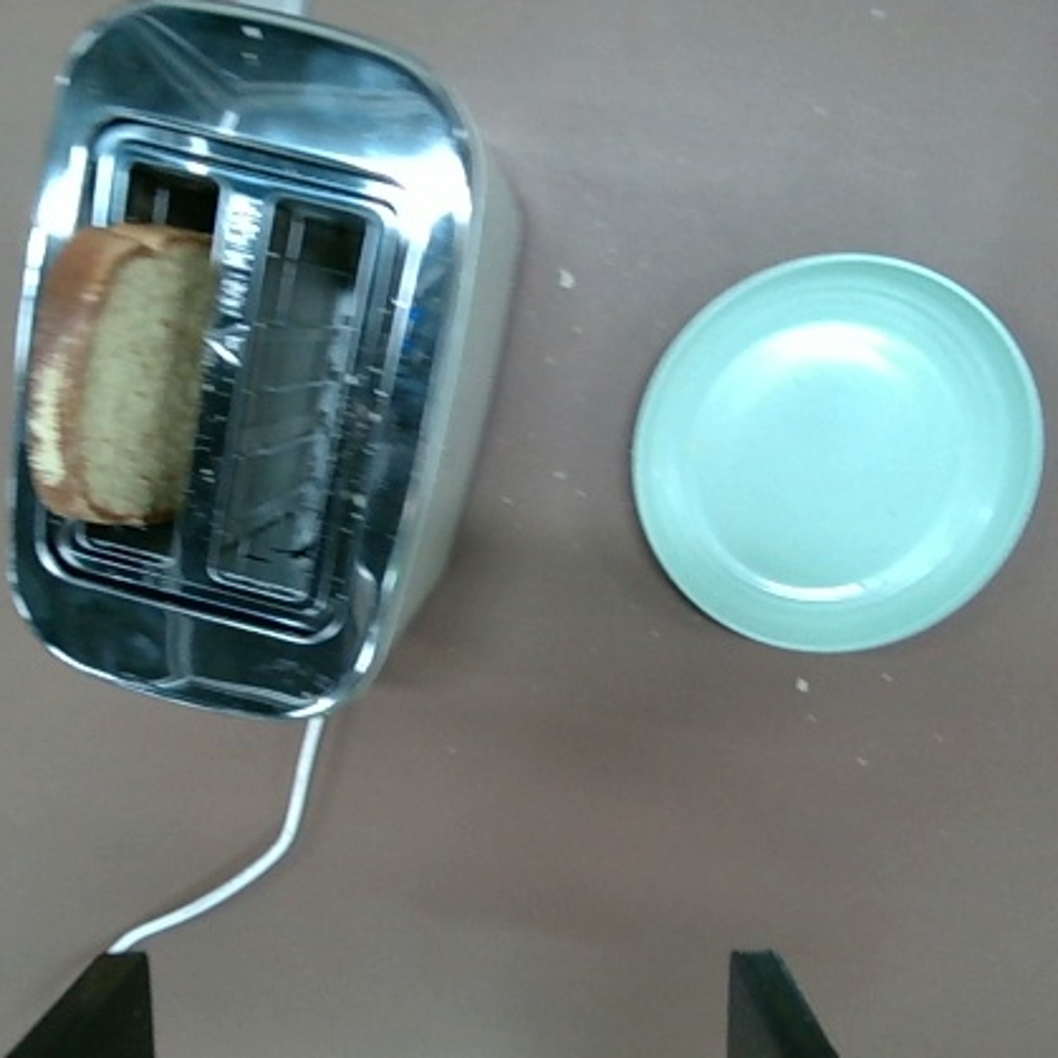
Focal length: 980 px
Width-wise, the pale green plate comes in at 20.2 centimetres.
